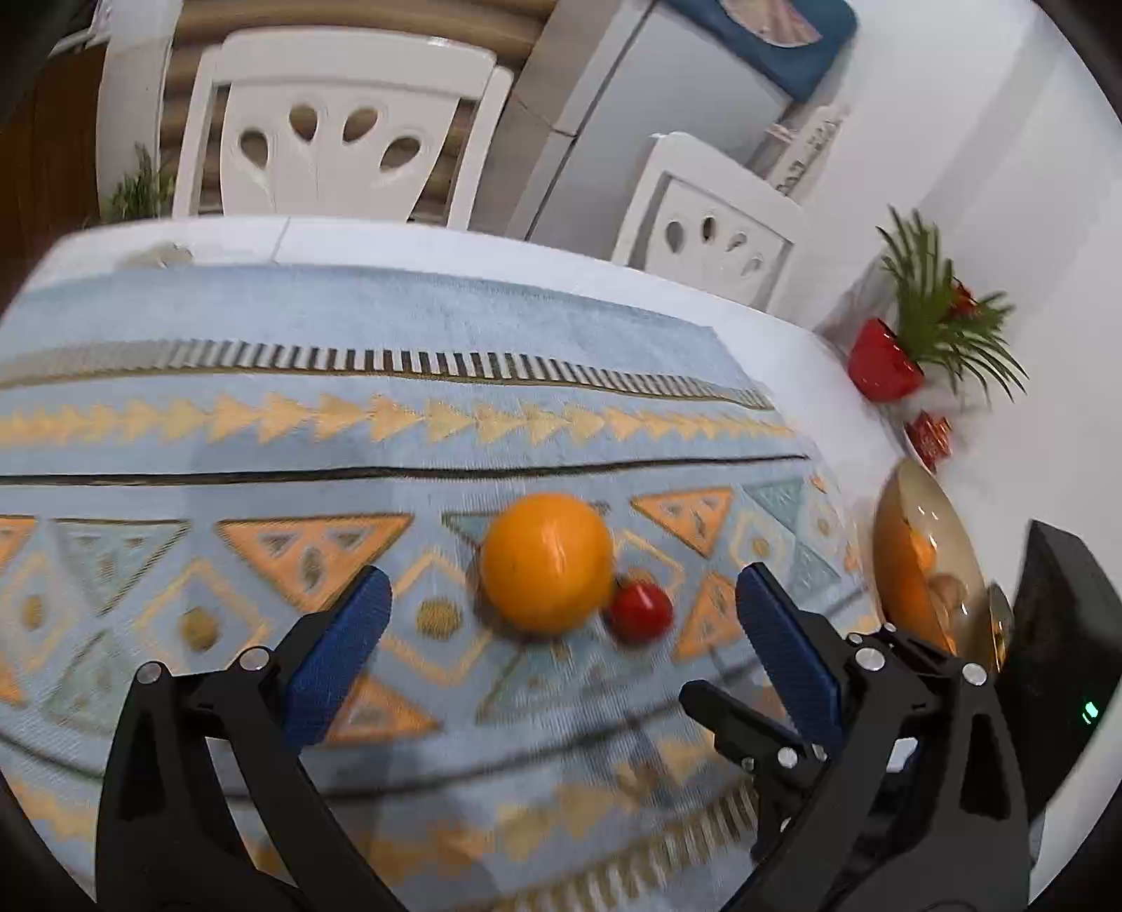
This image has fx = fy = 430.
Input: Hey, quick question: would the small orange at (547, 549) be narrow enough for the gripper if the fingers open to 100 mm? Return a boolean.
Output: true
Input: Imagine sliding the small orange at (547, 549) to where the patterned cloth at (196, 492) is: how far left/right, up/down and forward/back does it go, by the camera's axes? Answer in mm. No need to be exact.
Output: 147 mm left, 17 mm up and 14 mm back
